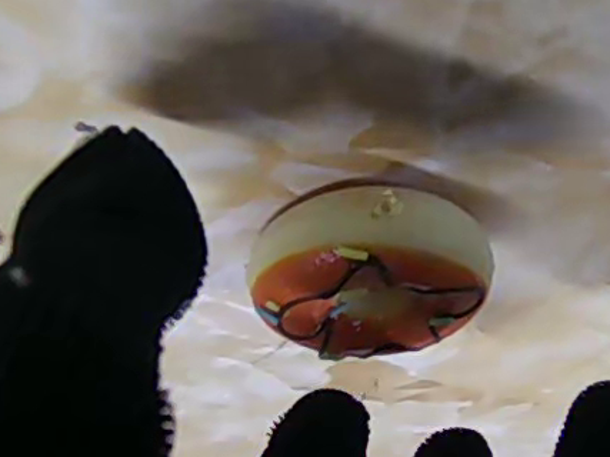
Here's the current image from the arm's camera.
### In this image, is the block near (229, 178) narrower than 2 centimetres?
I can't find the block in this picture.

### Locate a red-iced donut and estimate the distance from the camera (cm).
(370, 266), 14.5 centimetres

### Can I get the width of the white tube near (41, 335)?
I don't see a white tube.

